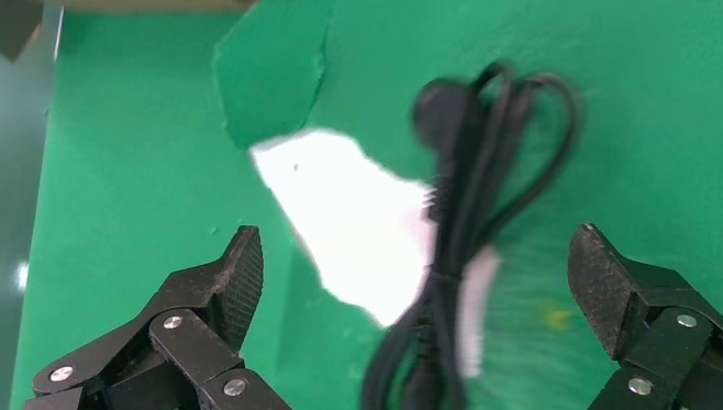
Q1. If you measured straight from the spot at pixel (x=621, y=192) to the spot at pixel (x=574, y=402) with a ruler, what would you get?
A1. 10.2 cm.

Q2. Which is at a greater distance from the camera, the spot at pixel (x=125, y=232) or the spot at pixel (x=363, y=122)?
A2. The spot at pixel (x=125, y=232).

Q3. Estimate how far from the lens the spot at pixel (x=276, y=81) is.
A3. 29.2 cm.

Q4. What depth does the camera see the spot at pixel (x=530, y=58) at?
A4. 23.4 cm.

Q5. What's the camera depth reading for the spot at pixel (x=574, y=402)?
A5. 22.0 cm.

Q6. Estimate depth: the spot at pixel (x=130, y=46).
A6. 34.5 cm.

Q7. Camera distance of the spot at pixel (x=621, y=192)?
A7. 21.5 cm.

Q8. I'd like to know the distance between the spot at pixel (x=363, y=122) and the spot at pixel (x=276, y=81).
A8. 6.4 cm.

